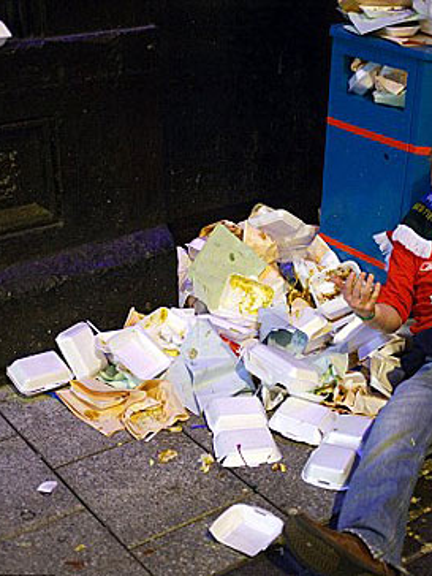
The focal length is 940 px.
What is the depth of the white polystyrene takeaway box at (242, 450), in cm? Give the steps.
Opposite edges: (213, 453), (277, 446)
Actual size ≈ 25.2 cm
Apparent size = √((277 − 213)² + (453 − 446)²) = 64 px
Depth = focal length × actual size / apparent size = 940 × 25.2 / 64 = 370.1 cm
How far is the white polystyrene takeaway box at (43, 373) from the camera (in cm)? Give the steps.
Opposite edges: (10, 382), (67, 365)
Actual size ≈ 25.2 cm
Apparent size = √((67 − 10)² + (382 − 365)²) = 59 px
Depth = focal length × actual size / apparent size = 940 × 25.2 / 59 = 401.5 cm
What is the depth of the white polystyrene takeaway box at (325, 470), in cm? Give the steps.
Opposite edges: (335, 444), (321, 488)
Actual size ≈ 17.3 cm
Apparent size = √((335 − 321)² + (488 − 444)²) = 46 px
Depth = focal length × actual size / apparent size = 940 × 17.3 / 46 = 353.5 cm
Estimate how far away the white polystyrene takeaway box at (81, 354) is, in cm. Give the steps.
Opposite edges: (70, 326), (96, 374)
Actual size ≈ 23.8 cm
Apparent size = √((96 − 70)² + (374 − 326)²) = 55 px
Depth = focal length × actual size / apparent size = 940 × 23.8 / 55 = 406.8 cm
